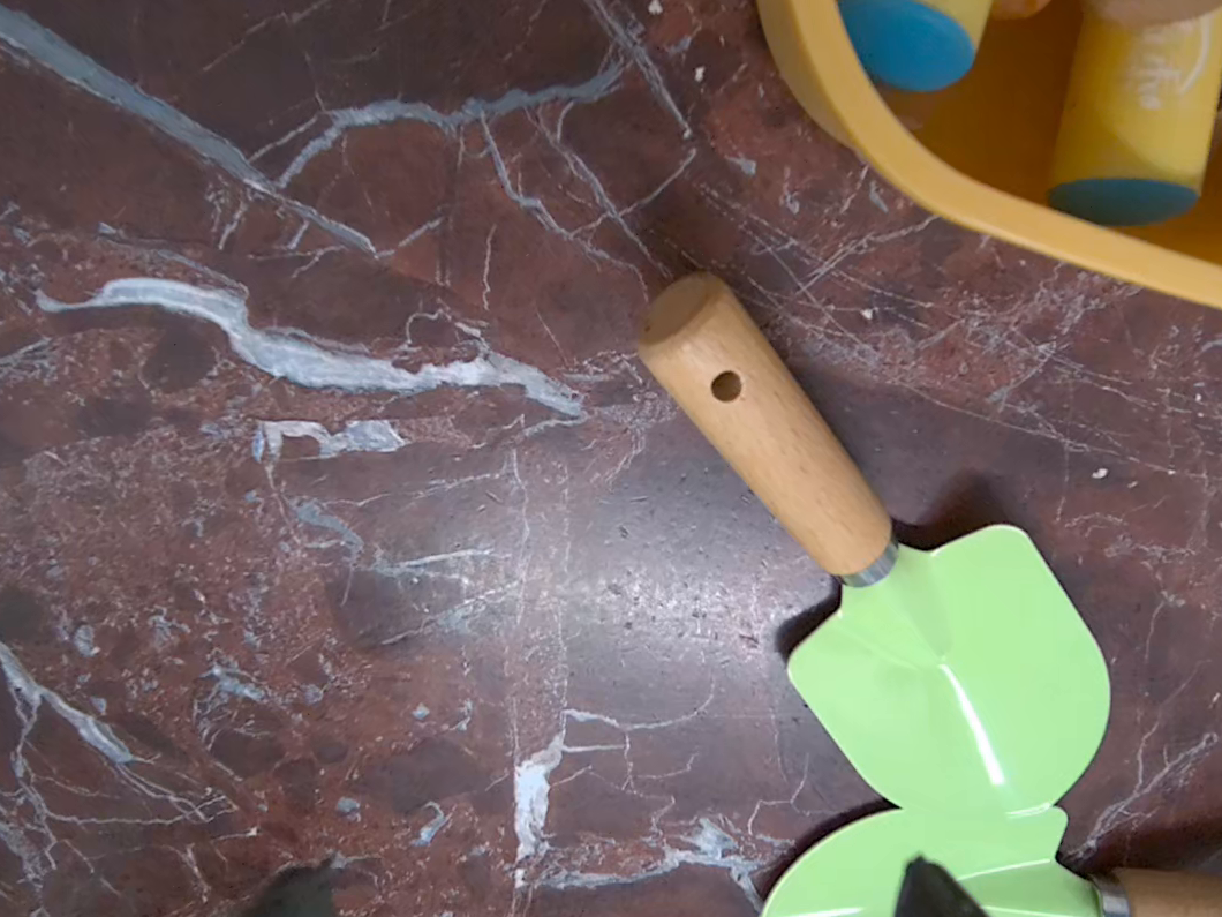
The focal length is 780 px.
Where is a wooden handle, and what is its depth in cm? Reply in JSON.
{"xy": [710, 358], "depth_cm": 15.4}
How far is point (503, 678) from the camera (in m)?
0.22
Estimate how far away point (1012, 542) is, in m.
0.20
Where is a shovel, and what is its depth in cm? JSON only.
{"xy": [949, 675], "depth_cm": 21.5}
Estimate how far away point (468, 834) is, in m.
0.23
